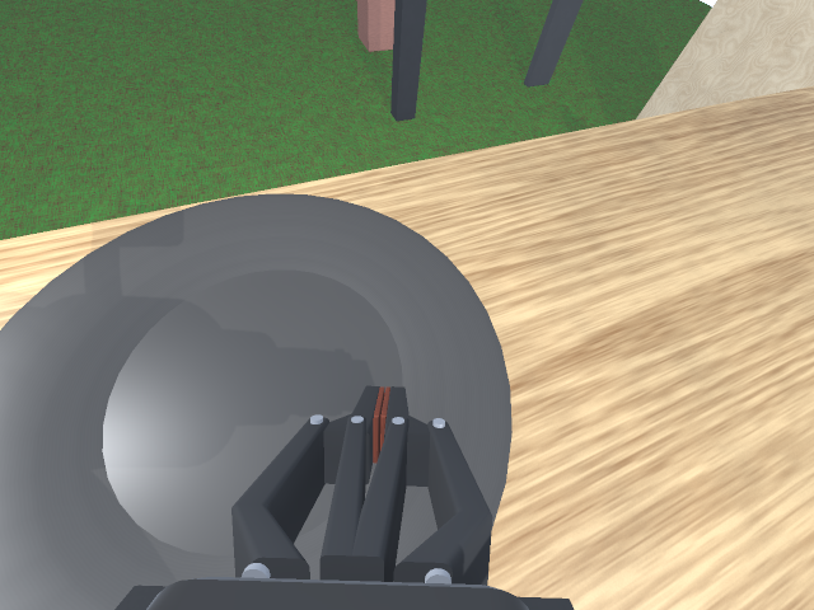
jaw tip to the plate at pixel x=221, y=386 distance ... 93 mm
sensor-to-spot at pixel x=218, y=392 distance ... 178 mm
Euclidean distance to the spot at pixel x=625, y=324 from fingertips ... 178 mm
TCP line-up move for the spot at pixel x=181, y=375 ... left 114 mm; up 8 mm
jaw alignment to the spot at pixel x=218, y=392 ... left 92 mm; up 0 mm
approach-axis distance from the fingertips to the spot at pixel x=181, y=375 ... 20 mm
